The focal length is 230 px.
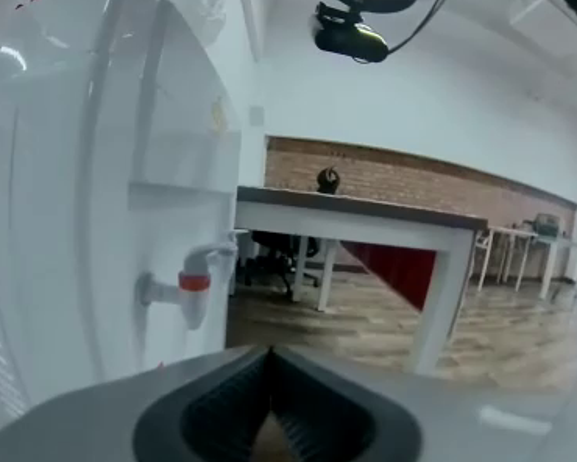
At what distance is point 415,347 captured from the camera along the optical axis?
429mm

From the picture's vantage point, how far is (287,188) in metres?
2.333

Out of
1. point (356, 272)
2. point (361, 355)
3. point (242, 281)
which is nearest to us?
point (361, 355)

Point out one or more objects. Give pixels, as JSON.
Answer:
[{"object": "dispenser", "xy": [69, 220]}]

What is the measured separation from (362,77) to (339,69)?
0.243 metres

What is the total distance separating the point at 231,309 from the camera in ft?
4.597

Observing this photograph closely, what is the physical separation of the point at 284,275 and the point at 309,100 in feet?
5.396

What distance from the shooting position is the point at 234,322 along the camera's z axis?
1.261 meters

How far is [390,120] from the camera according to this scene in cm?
213.7

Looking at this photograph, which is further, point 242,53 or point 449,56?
point 449,56

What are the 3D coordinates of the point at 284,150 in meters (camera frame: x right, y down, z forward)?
(-0.030, -0.801, 2.270)

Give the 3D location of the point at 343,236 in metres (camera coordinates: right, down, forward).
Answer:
(0.090, 0.009, 0.381)

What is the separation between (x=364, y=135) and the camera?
215.3 centimetres

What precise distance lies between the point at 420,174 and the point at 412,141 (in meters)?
0.370

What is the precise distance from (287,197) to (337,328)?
122.0 cm

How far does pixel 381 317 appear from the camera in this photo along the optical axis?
1.527 m

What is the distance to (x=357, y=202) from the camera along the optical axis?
35.6 centimetres

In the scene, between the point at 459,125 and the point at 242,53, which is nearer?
the point at 242,53
